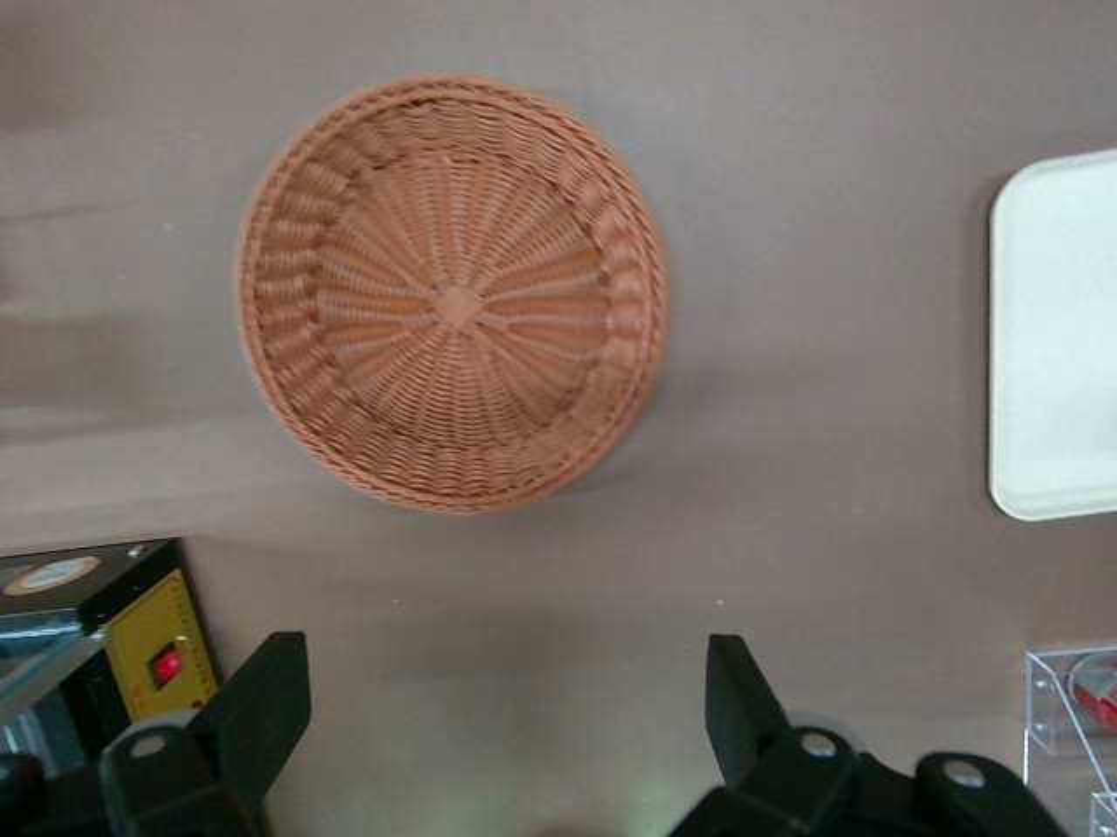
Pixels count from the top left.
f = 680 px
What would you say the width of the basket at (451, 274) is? Somewhere near 28.8 cm.
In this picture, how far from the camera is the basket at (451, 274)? The camera is 49.4 cm from the basket at (451, 274).
